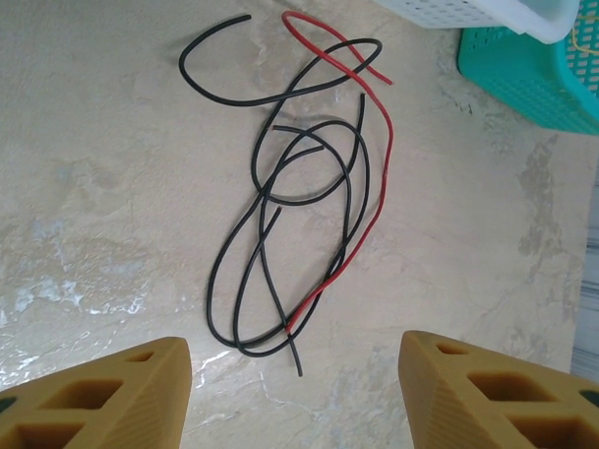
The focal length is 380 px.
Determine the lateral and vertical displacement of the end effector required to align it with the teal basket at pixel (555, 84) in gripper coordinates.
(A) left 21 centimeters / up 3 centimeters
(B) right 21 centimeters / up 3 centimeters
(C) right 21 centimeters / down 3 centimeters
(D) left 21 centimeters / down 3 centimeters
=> B
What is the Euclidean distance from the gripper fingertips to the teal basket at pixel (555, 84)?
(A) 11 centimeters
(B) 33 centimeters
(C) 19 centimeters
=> B
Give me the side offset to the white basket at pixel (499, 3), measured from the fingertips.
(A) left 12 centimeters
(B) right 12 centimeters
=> B
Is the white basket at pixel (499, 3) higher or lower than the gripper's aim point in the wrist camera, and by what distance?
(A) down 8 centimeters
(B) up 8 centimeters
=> B
